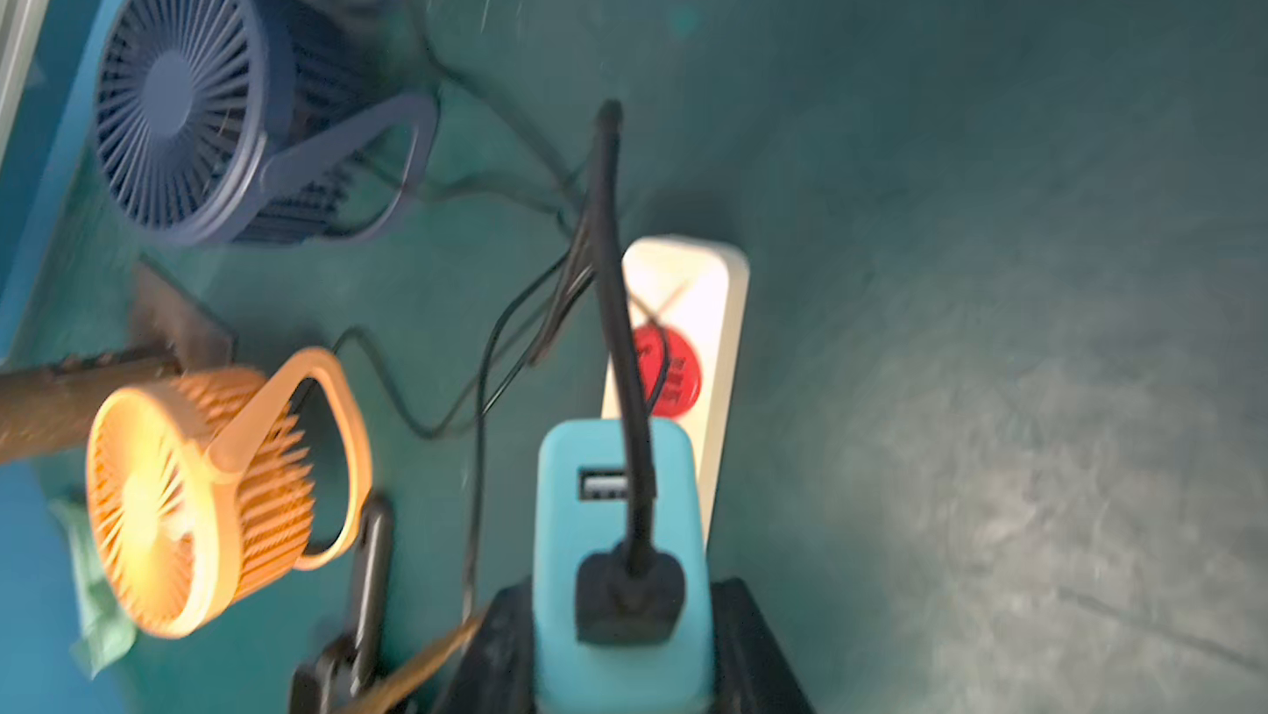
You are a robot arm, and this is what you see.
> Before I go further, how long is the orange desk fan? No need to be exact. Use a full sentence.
The longest measurement of the orange desk fan is around 175 mm.
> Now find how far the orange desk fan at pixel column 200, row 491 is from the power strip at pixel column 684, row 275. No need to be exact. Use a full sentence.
Going straight from the power strip at pixel column 684, row 275 to the orange desk fan at pixel column 200, row 491 covers 275 mm.
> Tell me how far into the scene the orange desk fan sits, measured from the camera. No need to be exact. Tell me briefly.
The orange desk fan sits 309 mm from the camera.
